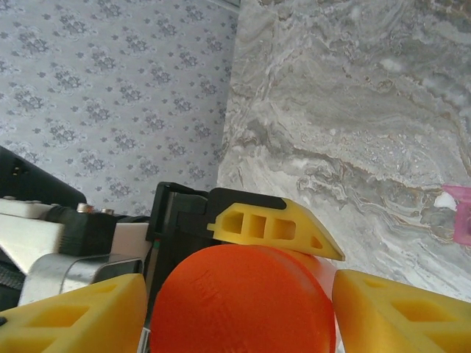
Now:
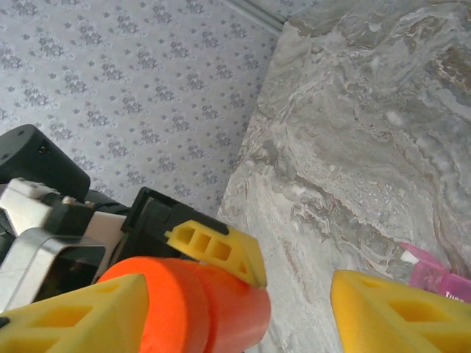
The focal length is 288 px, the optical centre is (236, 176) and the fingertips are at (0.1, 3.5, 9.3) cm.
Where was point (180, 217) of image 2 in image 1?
[221, 203]
